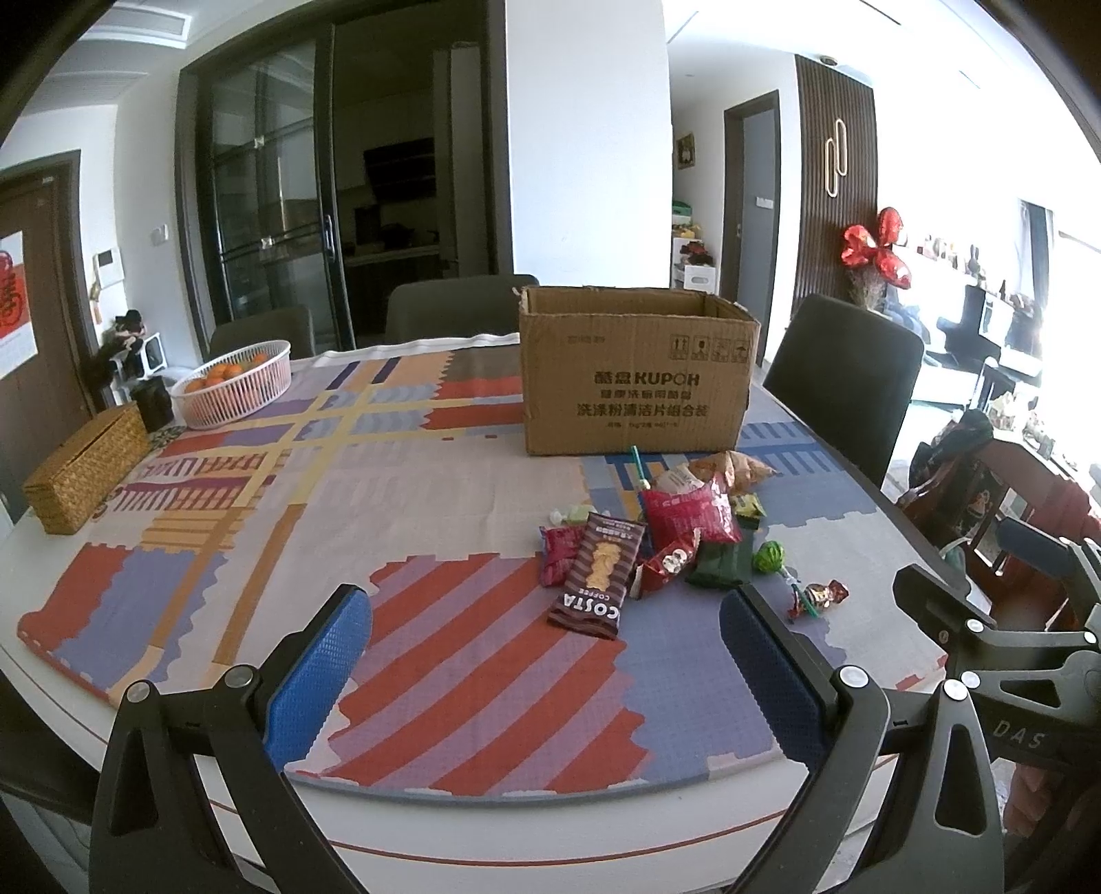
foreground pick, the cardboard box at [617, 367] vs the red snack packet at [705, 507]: the red snack packet
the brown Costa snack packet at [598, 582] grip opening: 4.1 centimetres
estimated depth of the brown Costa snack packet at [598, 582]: 27.5 centimetres
